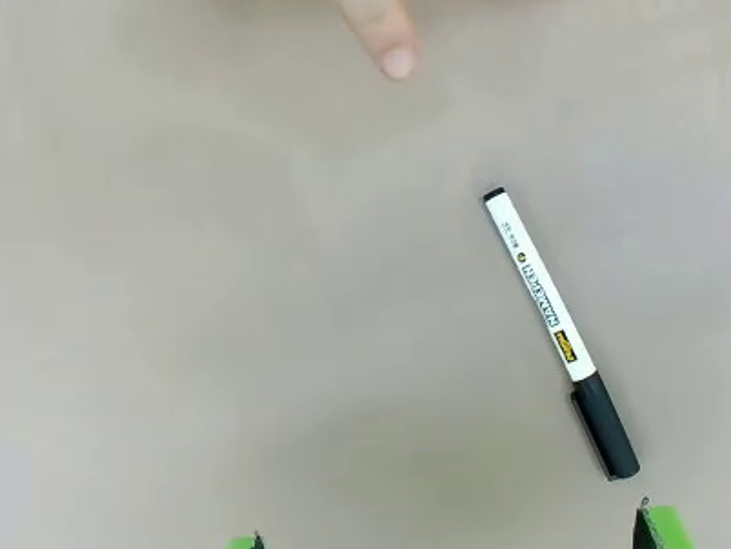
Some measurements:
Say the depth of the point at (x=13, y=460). about 33.4 centimeters
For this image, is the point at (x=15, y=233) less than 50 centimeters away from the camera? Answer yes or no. yes
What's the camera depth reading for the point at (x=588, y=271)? about 27.2 centimeters
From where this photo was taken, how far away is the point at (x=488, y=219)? about 27.9 centimeters
